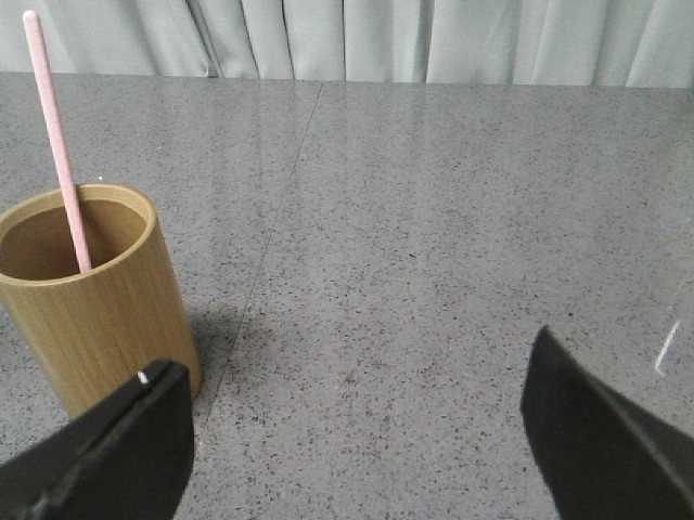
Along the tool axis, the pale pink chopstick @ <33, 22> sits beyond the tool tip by 0.19 m.
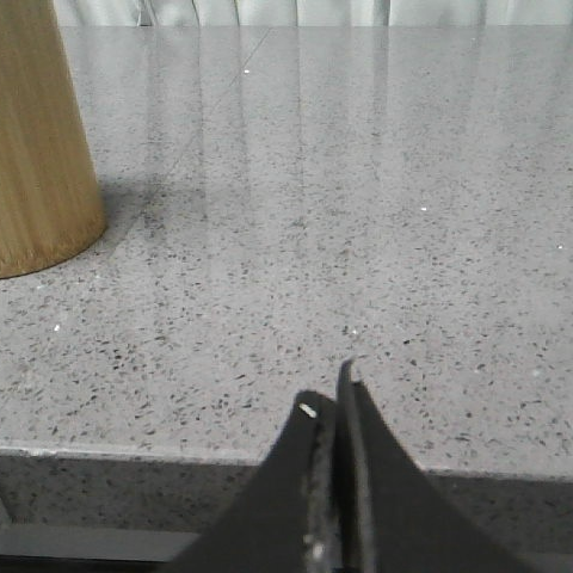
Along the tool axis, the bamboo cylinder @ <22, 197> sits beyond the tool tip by 0.14 m.
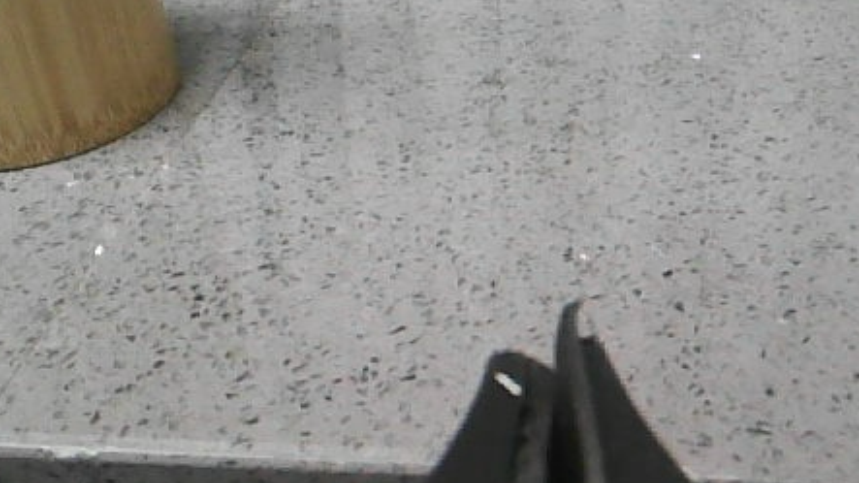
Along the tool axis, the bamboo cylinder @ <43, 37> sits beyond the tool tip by 0.14 m.
